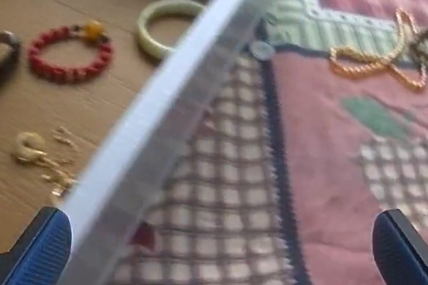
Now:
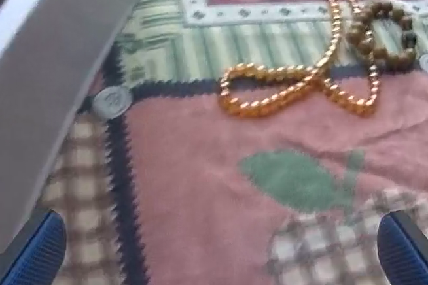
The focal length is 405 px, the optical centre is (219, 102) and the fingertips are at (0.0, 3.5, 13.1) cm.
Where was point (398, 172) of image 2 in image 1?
out of view
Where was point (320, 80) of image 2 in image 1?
[390, 65]
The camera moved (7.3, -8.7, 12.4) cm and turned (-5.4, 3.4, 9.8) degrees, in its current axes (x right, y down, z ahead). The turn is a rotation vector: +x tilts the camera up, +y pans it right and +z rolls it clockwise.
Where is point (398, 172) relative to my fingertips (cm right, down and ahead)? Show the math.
Match in image 1: out of view, so can't triangulate
Depth by eye: about 24.0 cm
Right of the camera: about 11.5 cm
Down from the camera: about 4.5 cm
Offset = (right, down, depth) - fingertips = (11.5, 4.5, 24.0) - (0.0, 3.5, 13.1) = (11.5, 1.0, 10.9) cm
Between the fingers? no
